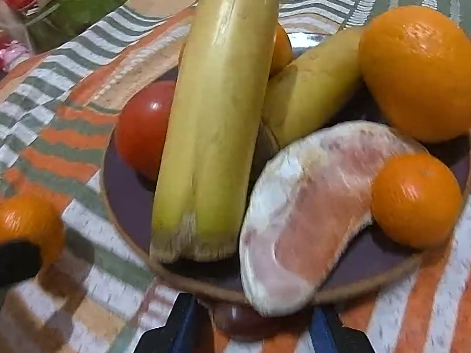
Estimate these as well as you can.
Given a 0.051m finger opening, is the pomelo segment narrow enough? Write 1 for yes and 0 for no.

1

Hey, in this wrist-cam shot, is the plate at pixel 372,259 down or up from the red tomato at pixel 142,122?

Down

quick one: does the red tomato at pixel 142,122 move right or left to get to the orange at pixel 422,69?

Right

